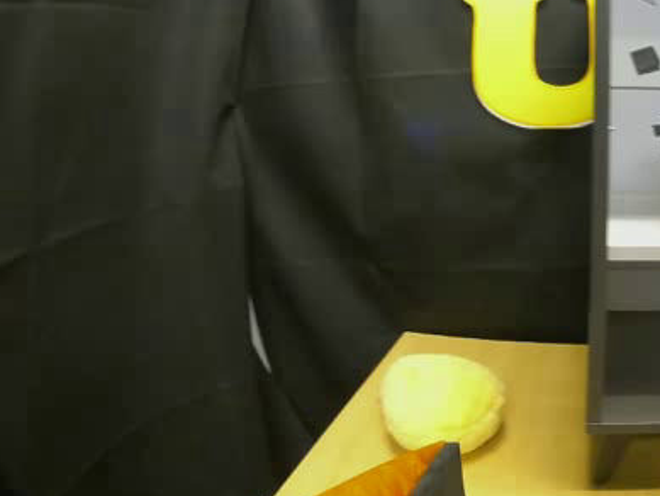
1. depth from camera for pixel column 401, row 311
Approx. 109.2 cm
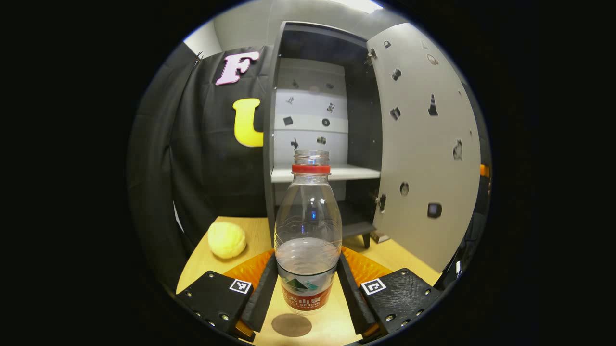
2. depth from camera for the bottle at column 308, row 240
Approx. 10.0 cm
